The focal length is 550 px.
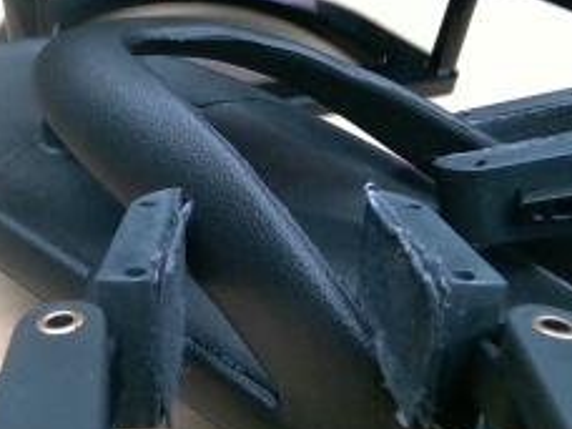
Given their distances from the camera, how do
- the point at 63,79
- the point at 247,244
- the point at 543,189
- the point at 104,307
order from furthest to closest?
the point at 543,189 > the point at 63,79 > the point at 247,244 > the point at 104,307

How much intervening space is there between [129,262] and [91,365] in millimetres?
18

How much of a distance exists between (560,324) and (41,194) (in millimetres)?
131

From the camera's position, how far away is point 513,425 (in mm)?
67

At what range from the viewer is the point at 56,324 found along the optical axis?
0.07 metres

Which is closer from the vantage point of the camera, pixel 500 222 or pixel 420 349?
pixel 420 349

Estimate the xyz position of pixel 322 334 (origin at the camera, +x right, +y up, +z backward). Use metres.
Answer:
(0.006, -0.020, -0.093)

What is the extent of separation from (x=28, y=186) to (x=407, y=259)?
0.12 meters

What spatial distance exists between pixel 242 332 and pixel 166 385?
0.02 m

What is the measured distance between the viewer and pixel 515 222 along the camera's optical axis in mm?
139

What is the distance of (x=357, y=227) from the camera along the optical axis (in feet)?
0.53

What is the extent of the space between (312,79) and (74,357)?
0.12 meters

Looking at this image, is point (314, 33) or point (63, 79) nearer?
point (63, 79)

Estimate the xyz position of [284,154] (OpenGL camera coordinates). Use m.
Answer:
(-0.001, 0.020, -0.177)

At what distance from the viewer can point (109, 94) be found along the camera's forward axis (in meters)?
0.11

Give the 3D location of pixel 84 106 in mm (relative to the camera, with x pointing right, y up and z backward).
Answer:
(-44, 23, -113)

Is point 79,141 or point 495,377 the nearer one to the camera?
point 495,377

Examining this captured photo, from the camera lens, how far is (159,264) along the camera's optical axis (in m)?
0.07

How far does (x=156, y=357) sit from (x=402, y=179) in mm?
118

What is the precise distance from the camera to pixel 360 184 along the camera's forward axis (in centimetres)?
17.3

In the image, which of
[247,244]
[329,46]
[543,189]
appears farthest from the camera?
[329,46]

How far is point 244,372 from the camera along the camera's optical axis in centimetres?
10.4

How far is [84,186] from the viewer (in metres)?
0.16
